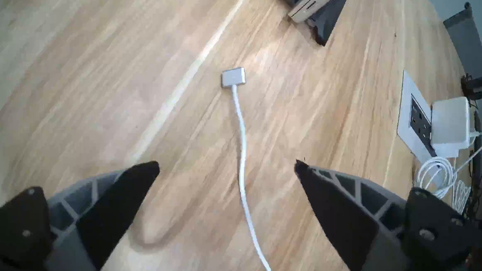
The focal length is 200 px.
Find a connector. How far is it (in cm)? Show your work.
Position in the image: (235, 76)
Edges: (221, 80), (244, 74)
Size in pixels = sqrt((244 - 221)^2 + (80 - 74)^2) = 24 px
True size: about 1.9 cm
Depth = focal length * true size / size in pixels = 200 * 1.9 / 24 = 15.8 cm
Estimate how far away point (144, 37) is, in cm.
14.3
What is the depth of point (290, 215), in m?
0.167
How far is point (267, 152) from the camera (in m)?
0.168
